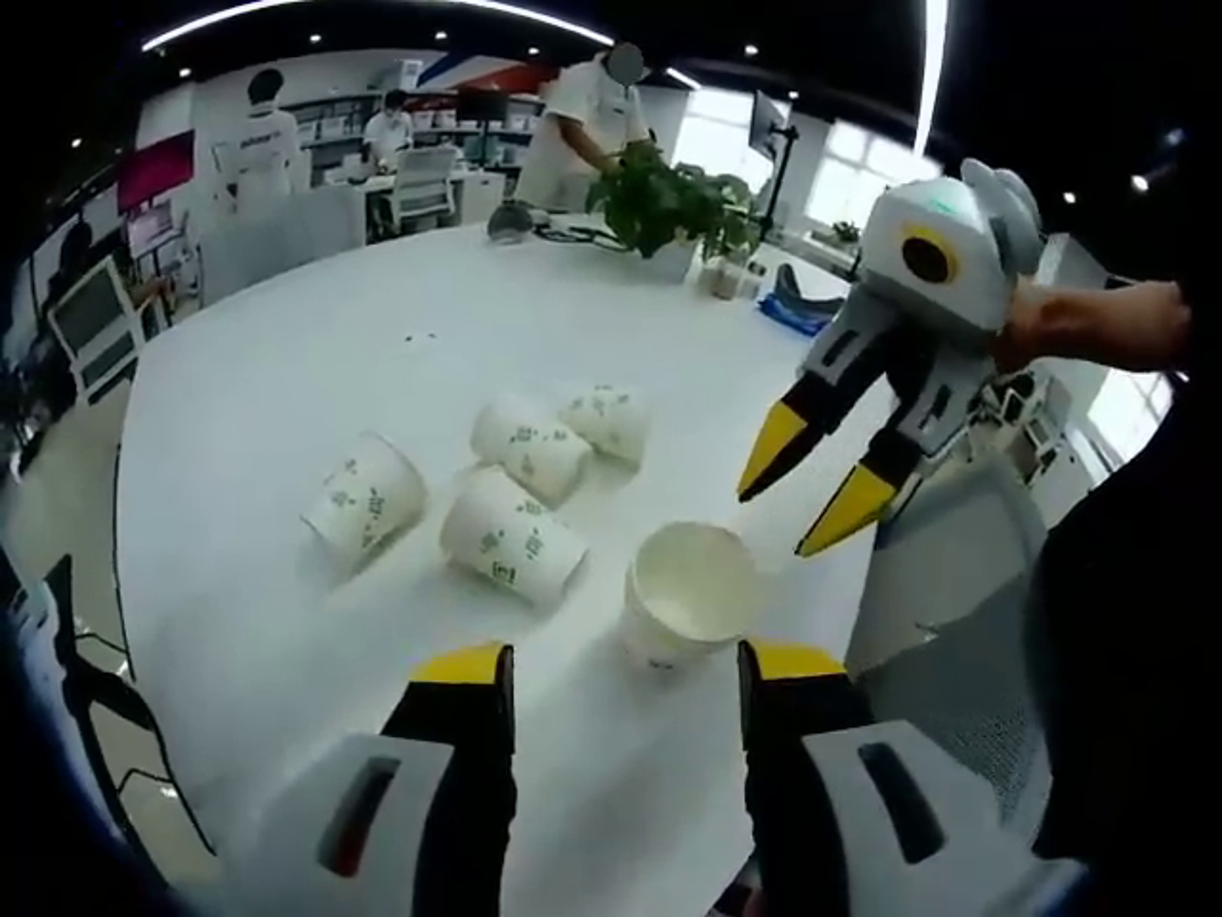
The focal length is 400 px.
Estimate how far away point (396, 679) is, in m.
0.199
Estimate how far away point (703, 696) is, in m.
0.233
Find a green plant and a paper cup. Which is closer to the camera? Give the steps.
Green plant: pixel (655, 205), depth ≈ 66.2 cm
Paper cup: pixel (499, 533), depth ≈ 23.3 cm
Depths: 23.3 < 66.2
Closer: paper cup
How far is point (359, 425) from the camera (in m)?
0.346
